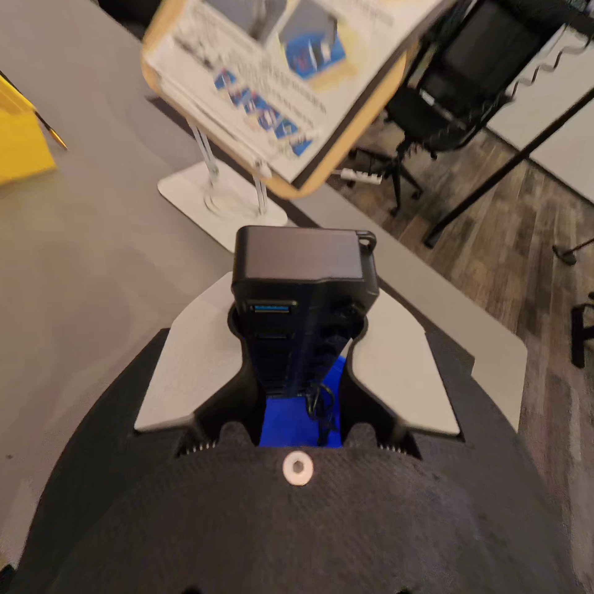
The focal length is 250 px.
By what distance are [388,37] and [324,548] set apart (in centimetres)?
45.2

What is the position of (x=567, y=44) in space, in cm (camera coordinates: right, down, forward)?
(276.1, -257.5, 254.0)

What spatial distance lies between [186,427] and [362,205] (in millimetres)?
1927

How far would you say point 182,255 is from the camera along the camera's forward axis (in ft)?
1.419

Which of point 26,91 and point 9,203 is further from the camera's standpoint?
point 26,91

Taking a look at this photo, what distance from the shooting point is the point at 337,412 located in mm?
369

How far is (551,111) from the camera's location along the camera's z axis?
2931mm

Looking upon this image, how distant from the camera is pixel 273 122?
13.32 inches

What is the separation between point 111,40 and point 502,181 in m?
3.568

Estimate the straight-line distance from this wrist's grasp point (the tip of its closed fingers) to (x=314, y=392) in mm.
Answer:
80

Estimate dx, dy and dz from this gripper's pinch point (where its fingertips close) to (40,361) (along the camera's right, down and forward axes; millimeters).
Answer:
(-317, 90, 164)

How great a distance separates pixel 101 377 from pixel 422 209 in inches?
89.31

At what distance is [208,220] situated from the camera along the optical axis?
0.479 meters

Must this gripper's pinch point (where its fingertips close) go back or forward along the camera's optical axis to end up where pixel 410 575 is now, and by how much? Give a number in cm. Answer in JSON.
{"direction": "back", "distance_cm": 10.6}

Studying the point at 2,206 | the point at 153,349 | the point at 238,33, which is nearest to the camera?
the point at 153,349

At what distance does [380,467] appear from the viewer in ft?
0.162

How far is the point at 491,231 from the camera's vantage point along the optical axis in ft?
7.235

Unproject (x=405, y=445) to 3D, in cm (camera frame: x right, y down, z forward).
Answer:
(2.7, 3.7, 6.2)

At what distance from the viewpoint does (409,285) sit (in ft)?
1.863

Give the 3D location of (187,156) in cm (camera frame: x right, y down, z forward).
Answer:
(-24.0, -30.9, 54.7)

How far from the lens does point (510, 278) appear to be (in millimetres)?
1955

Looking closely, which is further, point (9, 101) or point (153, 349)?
point (9, 101)

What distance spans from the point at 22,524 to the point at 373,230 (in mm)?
713

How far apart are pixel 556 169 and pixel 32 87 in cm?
488.1

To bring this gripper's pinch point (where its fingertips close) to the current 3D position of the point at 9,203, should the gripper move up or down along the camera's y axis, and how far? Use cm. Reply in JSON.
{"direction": "up", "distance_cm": 13.4}

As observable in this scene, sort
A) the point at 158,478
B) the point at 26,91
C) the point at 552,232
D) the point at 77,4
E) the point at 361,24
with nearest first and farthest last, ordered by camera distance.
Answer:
the point at 158,478 < the point at 361,24 < the point at 26,91 < the point at 77,4 < the point at 552,232

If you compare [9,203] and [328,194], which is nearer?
[9,203]
